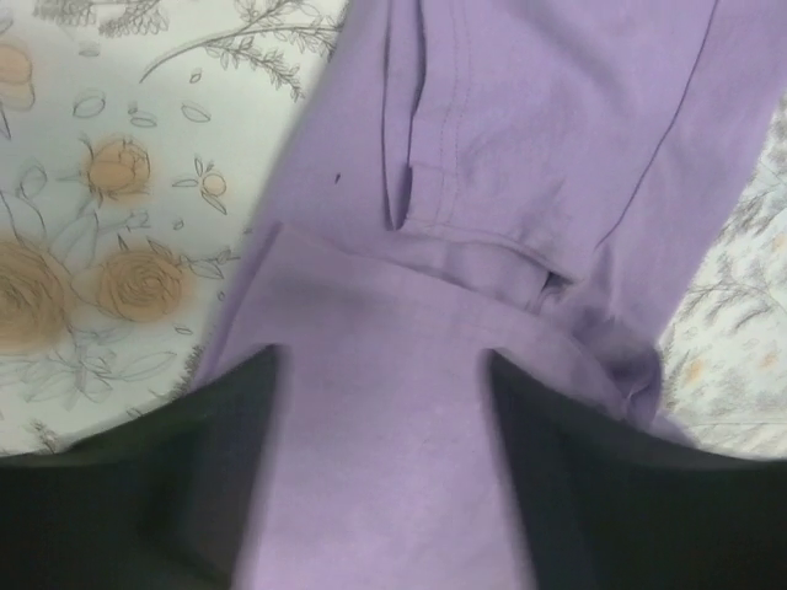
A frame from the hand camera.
- Where does the lavender cloth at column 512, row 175 sit, left or right, with respect to the gripper?
- right
- how far ahead of the gripper tips is the lavender cloth along its axis
- 0.096m
